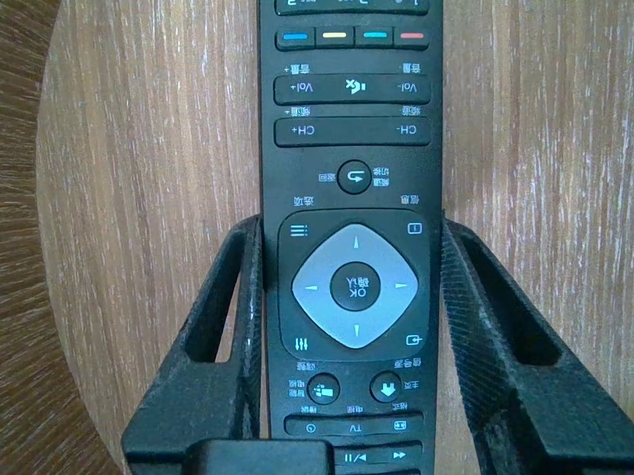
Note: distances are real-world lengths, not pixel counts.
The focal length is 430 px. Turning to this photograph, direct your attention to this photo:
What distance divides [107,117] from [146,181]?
0.02 meters

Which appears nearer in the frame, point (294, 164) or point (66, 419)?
point (294, 164)

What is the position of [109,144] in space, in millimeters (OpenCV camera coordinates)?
(-69, -31, 139)

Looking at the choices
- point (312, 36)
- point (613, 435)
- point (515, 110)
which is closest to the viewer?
point (613, 435)

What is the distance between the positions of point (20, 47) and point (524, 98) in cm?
15.6

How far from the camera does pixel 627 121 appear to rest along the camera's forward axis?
5.21 inches

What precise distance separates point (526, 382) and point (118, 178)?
130 millimetres

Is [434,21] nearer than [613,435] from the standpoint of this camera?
No

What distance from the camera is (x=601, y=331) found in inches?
5.58

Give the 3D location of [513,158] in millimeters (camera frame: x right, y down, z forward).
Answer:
(63, -25, 137)

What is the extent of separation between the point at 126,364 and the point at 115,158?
7.3 cm

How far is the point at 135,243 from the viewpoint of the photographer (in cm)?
14.2

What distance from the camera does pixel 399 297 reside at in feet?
0.35

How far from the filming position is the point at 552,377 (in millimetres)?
74

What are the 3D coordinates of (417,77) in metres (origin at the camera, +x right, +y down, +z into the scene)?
(0.025, -0.040, 0.108)

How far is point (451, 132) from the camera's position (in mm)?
138

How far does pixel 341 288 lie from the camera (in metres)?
0.11

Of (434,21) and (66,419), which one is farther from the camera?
(66,419)

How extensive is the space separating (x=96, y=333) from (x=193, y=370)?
92 millimetres

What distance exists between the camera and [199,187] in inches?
5.45

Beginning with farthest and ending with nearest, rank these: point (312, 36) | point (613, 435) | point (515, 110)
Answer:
point (515, 110) → point (312, 36) → point (613, 435)

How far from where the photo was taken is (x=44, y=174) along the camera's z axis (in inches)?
5.56
